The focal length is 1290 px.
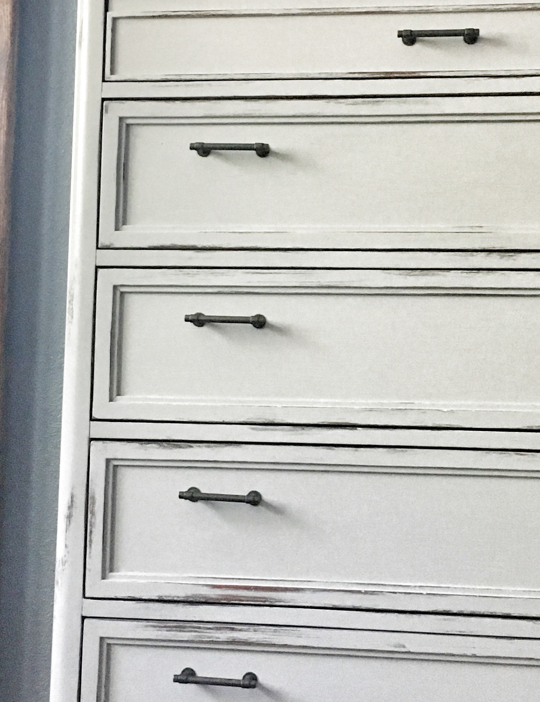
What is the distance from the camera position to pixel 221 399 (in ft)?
5.49

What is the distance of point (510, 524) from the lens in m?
1.61

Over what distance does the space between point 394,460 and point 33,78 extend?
994 mm

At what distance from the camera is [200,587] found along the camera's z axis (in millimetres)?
1673

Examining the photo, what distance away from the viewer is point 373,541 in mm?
1639

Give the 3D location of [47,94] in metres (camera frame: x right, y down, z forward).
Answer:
(-0.38, -0.44, 2.18)

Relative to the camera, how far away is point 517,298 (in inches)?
63.3

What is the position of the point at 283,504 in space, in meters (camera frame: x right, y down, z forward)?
(0.02, 0.19, 1.66)

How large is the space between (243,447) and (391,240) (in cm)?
32

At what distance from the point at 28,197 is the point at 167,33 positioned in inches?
23.0

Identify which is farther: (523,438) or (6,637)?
(6,637)

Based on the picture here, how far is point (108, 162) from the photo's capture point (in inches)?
66.7

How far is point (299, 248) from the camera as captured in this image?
1651 mm

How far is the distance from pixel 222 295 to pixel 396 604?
44 cm

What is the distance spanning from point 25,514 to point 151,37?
2.88 feet

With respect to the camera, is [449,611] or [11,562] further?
[11,562]

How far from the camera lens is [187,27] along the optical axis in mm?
1687

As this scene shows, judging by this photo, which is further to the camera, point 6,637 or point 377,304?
point 6,637

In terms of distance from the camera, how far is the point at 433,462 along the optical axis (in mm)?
1622

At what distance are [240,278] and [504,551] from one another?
1.54 ft

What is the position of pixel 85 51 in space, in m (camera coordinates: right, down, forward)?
(-0.25, -0.40, 1.71)
